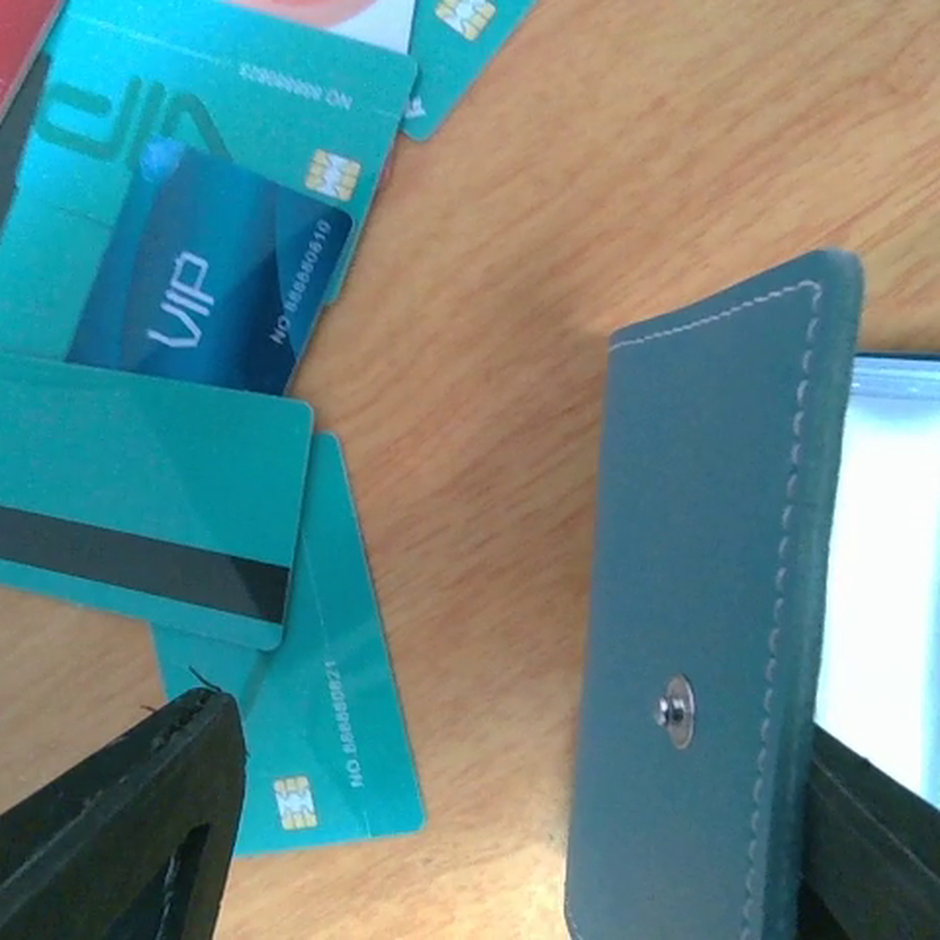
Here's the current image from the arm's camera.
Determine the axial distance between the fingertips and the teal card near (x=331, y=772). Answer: 1.8 inches
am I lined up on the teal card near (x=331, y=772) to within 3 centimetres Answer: no
